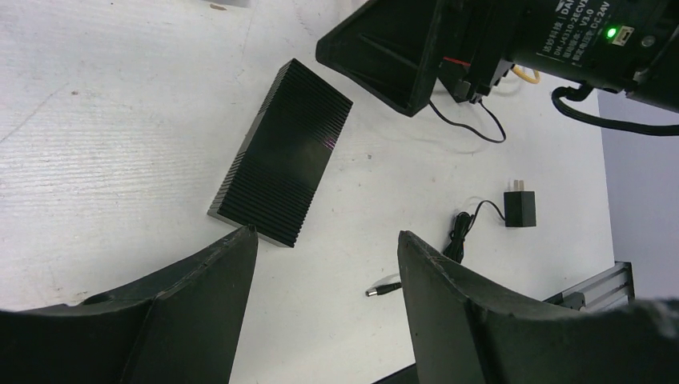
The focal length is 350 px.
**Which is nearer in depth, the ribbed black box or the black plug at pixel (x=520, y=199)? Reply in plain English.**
Checking the ribbed black box against the black plug at pixel (x=520, y=199), the one with less depth is the ribbed black box.

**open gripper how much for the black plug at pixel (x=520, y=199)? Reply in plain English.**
For the black plug at pixel (x=520, y=199), the width is 1.6 inches.

